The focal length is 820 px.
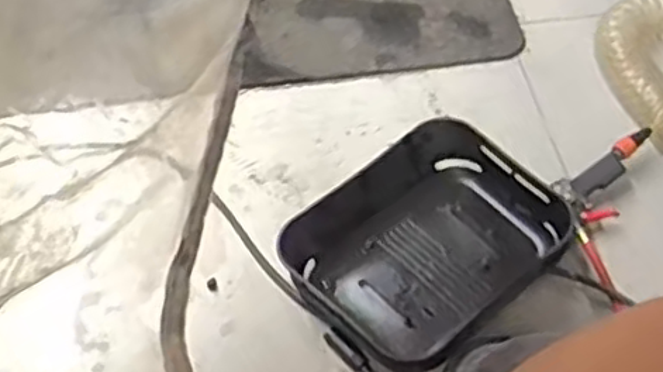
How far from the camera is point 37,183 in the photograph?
524mm

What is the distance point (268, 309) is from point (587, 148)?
1.886 ft

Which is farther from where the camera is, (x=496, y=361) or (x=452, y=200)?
(x=452, y=200)

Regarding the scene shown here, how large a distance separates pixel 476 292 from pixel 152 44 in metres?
0.541

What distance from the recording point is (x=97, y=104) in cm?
62.3

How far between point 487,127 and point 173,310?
0.703 metres

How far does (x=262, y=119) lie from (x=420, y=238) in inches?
12.97

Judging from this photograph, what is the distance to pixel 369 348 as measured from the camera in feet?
3.242

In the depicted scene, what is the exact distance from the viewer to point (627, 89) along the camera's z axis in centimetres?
128.3

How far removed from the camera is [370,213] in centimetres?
111.1

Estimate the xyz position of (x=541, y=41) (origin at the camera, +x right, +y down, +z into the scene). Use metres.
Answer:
(0.352, -0.242, 1.375)

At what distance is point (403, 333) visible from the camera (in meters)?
1.005

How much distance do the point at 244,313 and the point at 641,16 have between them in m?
0.808

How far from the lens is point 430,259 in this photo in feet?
3.488

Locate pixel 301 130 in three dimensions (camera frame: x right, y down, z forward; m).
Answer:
(-0.045, -0.085, 1.255)

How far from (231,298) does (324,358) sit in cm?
14.5

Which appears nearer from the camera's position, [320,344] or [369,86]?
[320,344]

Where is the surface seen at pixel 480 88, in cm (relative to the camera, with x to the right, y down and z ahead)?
(23.7, -15.5, 130.0)

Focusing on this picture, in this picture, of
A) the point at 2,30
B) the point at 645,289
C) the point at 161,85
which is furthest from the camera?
the point at 645,289

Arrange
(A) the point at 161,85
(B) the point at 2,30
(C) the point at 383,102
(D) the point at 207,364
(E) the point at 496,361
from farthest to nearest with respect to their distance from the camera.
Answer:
(C) the point at 383,102, (D) the point at 207,364, (A) the point at 161,85, (B) the point at 2,30, (E) the point at 496,361

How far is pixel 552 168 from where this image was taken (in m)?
1.214

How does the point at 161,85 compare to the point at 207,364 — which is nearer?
the point at 161,85

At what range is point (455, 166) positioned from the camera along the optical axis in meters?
1.125
